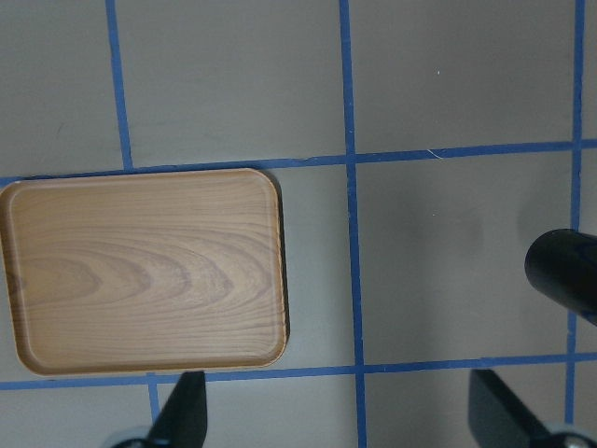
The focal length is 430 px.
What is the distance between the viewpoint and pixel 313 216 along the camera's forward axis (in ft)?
1.57

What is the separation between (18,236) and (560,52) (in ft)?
2.04

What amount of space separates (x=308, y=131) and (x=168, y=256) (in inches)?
8.21

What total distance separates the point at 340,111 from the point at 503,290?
27.0cm

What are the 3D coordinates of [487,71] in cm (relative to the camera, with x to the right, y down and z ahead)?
(19.7, -16.3, 45.6)

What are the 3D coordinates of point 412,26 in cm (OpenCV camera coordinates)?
(11.7, -20.8, 45.2)

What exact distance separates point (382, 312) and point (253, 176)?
211 mm

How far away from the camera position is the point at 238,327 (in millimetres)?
494

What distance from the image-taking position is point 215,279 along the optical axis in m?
0.49

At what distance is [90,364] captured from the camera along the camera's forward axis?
0.50 meters

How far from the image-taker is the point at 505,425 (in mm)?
121

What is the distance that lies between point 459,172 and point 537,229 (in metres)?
0.11

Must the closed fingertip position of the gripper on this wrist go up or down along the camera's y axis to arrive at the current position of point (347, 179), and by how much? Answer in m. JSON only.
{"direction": "up", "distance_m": 0.108}

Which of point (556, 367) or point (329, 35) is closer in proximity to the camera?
point (329, 35)

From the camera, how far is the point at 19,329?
49.5cm

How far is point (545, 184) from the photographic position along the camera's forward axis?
47.1 centimetres

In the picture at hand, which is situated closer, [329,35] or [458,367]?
[329,35]

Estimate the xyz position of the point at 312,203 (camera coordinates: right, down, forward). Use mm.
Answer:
(12, -24, 477)

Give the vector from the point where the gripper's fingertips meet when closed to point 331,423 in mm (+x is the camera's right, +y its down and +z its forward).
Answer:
(24, 176, 350)

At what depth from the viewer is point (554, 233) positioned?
0.40 meters

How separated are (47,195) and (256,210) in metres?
0.23

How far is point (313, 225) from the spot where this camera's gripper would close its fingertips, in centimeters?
32.5

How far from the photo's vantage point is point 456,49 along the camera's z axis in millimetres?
454

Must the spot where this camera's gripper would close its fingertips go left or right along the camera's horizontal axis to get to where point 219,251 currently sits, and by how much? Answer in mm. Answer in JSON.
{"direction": "left", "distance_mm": 103}

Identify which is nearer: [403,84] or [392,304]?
[403,84]
